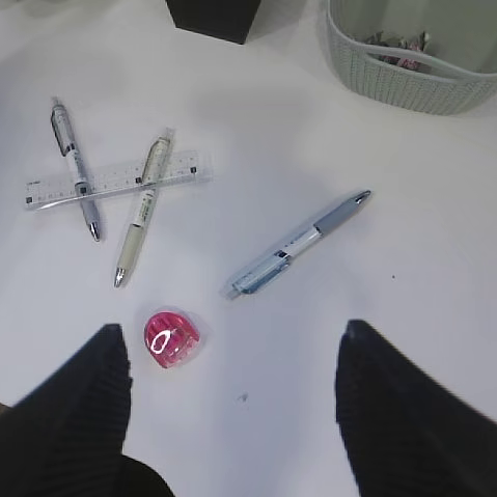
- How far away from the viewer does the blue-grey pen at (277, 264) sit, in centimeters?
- 41.4 cm.
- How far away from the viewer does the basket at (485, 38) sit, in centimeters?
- 44.5 cm.
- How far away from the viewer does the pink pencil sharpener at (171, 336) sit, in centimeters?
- 40.2 cm.
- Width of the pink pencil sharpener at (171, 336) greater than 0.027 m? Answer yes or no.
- Yes.
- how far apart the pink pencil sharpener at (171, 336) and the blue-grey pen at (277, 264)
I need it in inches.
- 4.0 in.
